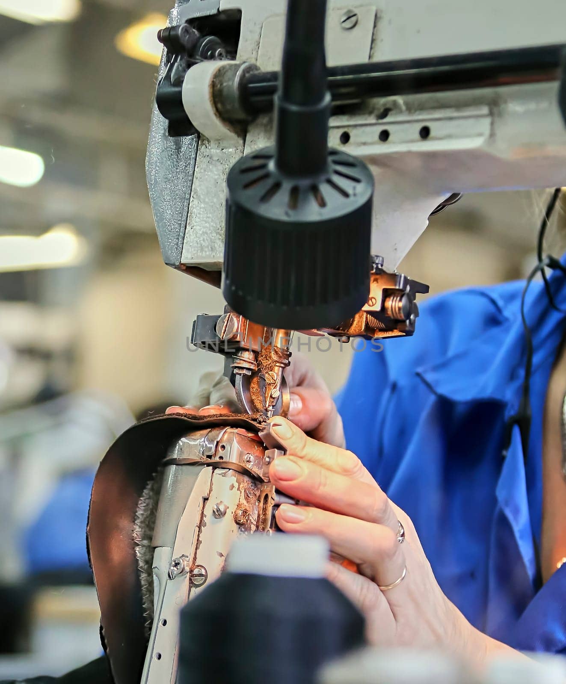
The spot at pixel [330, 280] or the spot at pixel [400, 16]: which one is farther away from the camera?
spot at pixel [400, 16]

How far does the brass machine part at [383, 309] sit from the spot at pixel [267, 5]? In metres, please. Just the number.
0.157

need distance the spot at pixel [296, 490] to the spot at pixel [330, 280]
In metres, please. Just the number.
0.165

